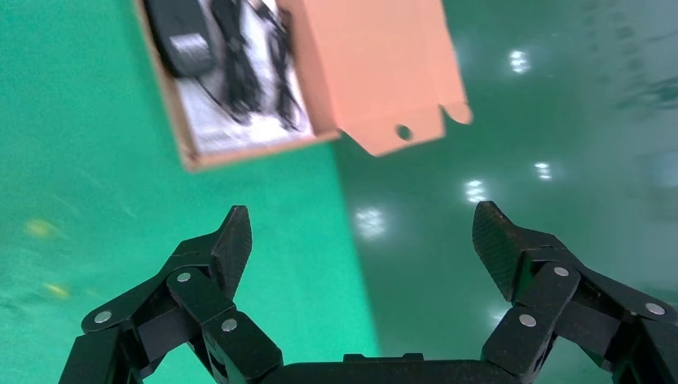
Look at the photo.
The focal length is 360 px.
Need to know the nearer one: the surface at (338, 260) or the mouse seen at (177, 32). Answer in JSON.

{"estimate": "mouse seen at (177, 32)"}

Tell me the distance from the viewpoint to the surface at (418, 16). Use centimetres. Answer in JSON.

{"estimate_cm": 51.2}

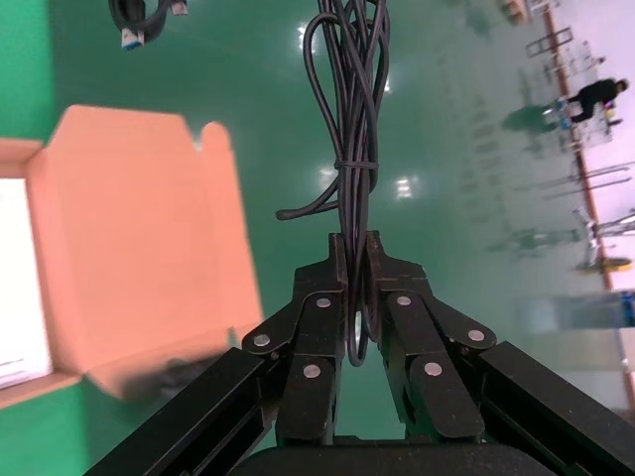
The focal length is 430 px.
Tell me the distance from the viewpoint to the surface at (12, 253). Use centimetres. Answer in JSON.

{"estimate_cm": 43.0}

